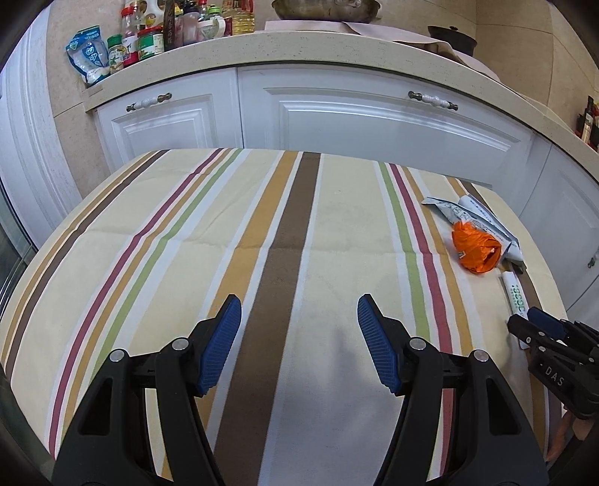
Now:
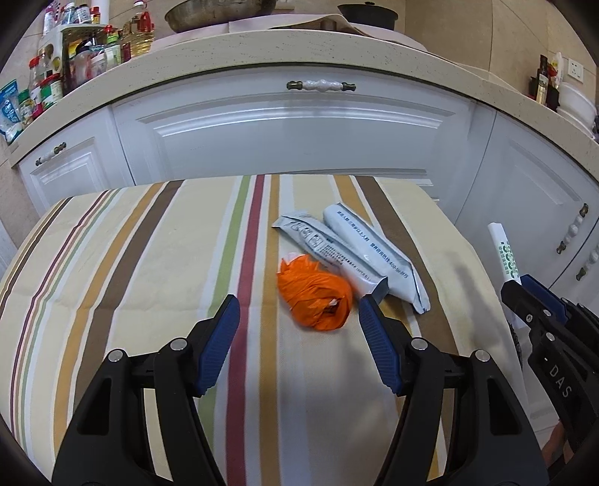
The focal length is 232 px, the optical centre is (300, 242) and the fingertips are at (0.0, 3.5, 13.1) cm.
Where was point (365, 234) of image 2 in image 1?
[488, 218]
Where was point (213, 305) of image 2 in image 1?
[405, 251]
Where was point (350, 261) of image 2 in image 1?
[491, 230]
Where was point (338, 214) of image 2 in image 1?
[470, 202]
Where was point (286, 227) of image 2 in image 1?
[439, 205]
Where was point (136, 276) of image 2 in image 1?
[314, 224]
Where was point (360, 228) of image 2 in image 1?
[486, 214]
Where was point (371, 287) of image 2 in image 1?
[504, 248]
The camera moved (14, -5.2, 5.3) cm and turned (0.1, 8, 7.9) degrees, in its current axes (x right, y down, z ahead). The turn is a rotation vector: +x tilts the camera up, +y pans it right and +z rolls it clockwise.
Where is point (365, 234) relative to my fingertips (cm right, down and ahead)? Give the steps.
Match in image 1: (488, 218)
Lens distortion: too large to triangulate
Depth ~ 19.3 cm
Right of the camera = (x - centre x) * depth / focal length = (365 - 300) * 19.3 / 232 = 5.4 cm
Down from the camera = (y - centre y) * depth / focal length = (234 - 242) * 19.3 / 232 = -0.7 cm
From the fingertips = (right, down, depth) - fingertips = (5.4, -0.7, 19.3) - (0.0, 3.5, 13.1) = (5.4, -4.2, 6.2) cm
Between the fingers? no
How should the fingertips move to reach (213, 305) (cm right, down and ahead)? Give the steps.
Match in image 1: (405, 251)
Lens distortion: too large to triangulate
Depth ~ 16.8 cm
Right of the camera ~ -6.8 cm
Down from the camera ~ 5.0 cm
From the fingertips = (right, down, depth) - fingertips = (-6.8, 5.0, 16.8) - (0.0, 3.5, 13.1) = (-6.8, 1.5, 3.7) cm
Between the fingers? no
